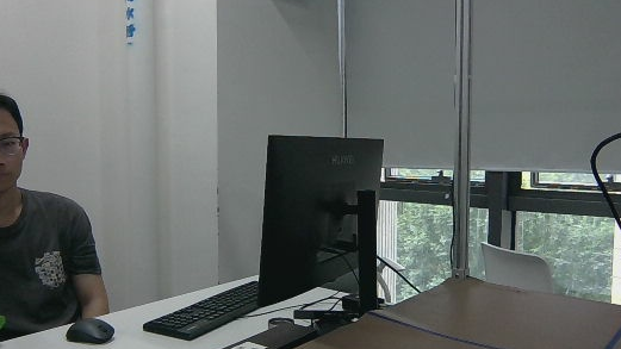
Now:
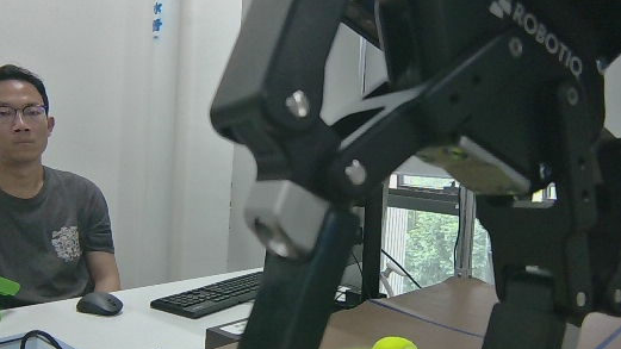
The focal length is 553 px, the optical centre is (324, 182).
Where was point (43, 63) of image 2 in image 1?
[14, 77]
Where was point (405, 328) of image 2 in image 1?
[408, 341]
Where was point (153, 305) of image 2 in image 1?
[145, 328]
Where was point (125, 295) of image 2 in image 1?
[116, 319]
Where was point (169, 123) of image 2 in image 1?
[150, 131]
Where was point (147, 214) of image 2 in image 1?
[133, 226]
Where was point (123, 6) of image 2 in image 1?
[93, 13]
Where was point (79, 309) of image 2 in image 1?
[68, 338]
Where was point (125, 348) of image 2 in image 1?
out of view
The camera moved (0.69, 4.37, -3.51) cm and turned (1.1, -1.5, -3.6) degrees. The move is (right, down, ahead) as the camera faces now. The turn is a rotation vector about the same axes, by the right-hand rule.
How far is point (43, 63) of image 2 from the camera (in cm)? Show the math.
In image 1: (14, 77)
Lens distortion: small
Corrected for the turn = (14, 77) rotated by (-1.1, 1.5, 3.6) degrees = (41, 71)
Disparity in y = 71 - 63 = 8 px, too small to triangulate
Depth by eye ≈ 241.9 cm
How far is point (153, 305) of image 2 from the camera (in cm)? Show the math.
In image 1: (145, 328)
Lens distortion: small
Corrected for the turn = (145, 328) rotated by (-1.1, 1.5, 3.6) degrees = (151, 327)
Disparity in y = 327 - 305 = 22 px
Pixels from centre = 327 - 182 = 145 px
Depth = (focal length · move down - pixels from centre · move ahead) / disparity = (553 · 4.37 - 145 · (-3.51)) / 22 = (2416.61 - (-508.95)) / 22 = 2925.56 / 22 = 133.0 cm
